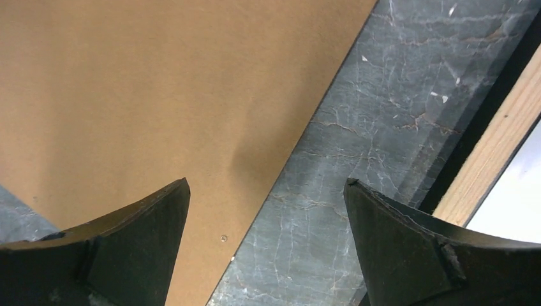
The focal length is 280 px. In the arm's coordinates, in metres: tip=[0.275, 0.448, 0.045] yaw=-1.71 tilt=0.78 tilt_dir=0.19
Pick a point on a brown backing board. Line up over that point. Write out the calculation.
Brown backing board: at (519, 111)
Where the gripper would land: (281, 172)
Error right in the image ~ 0.114 m
Error up in the image ~ 0.040 m
Image right, in the arm's axes = (cos(yaw), sin(yaw)) = (cos(-1.71), sin(-1.71)) = (-0.139, -0.990)
Image up, in the arm's axes = (-sin(yaw), cos(yaw)) = (0.990, -0.139)
Move = error right * image right + error up * image up = 0.114 * (-0.139, -0.990) + 0.040 * (0.990, -0.139) = (0.024, -0.118) m
Goal = tip + move = (0.275, 0.448) + (0.024, -0.118) = (0.299, 0.330) m
Distance to move = sqrt(0.024**2 + (-0.118)**2) = 0.120 m
Lined up before moving (within 0.02 m)? 0.120 >= 0.02, so no
